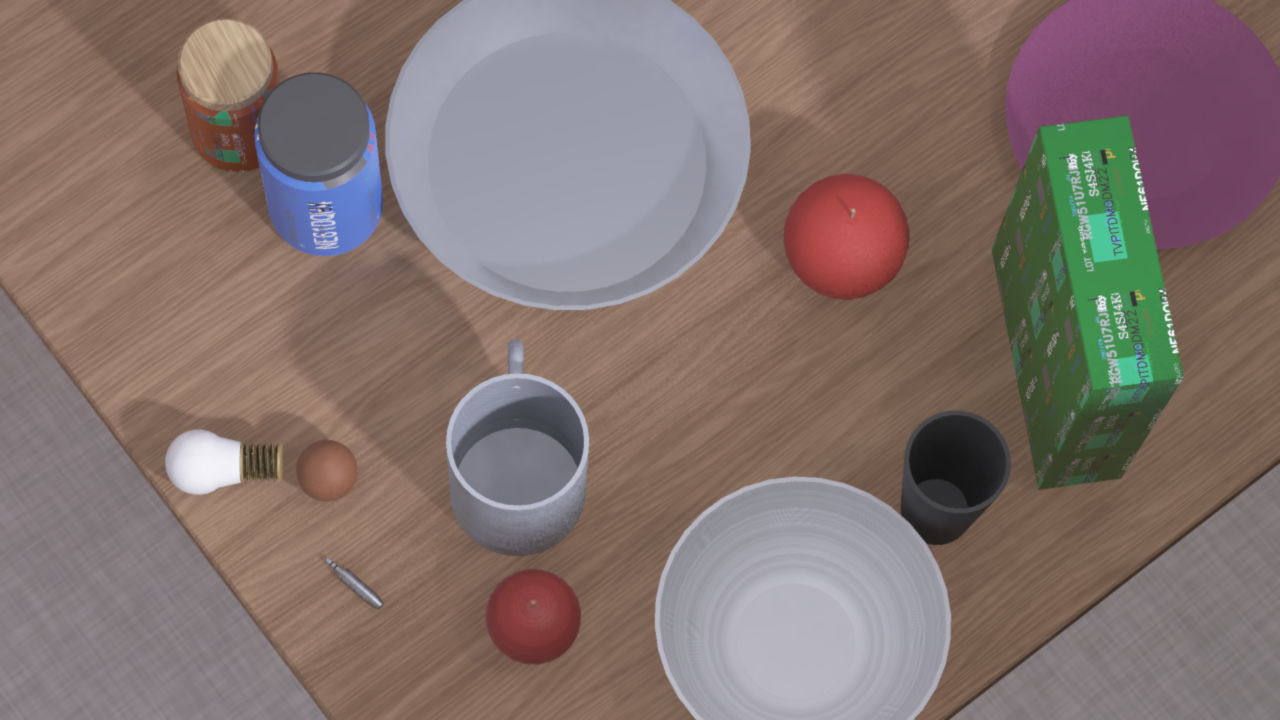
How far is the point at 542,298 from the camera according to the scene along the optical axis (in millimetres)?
2162

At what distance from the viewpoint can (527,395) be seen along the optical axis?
2094 mm

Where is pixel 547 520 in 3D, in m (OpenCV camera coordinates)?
(-0.058, 0.100, 2.073)

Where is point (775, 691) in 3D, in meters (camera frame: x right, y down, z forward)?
(0.086, 0.211, 2.113)

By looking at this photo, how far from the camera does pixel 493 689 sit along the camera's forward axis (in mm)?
2111

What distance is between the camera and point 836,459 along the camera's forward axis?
7.108ft

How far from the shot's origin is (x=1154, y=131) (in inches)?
88.25

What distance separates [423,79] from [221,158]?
0.144 metres

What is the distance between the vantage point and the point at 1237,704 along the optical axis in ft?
9.455

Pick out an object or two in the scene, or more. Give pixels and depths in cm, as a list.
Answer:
- plug (357, 585): 212.0 cm
- plate (1170, 98): 225.0 cm

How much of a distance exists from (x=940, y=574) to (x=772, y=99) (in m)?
0.365

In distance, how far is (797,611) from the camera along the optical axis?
2.130 metres

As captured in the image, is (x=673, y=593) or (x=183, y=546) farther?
(x=183, y=546)

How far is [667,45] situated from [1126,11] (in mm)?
314

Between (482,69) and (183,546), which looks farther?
(183,546)

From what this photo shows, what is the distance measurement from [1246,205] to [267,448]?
2.186ft

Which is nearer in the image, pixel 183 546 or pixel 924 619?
pixel 924 619

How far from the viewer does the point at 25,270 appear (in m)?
2.188
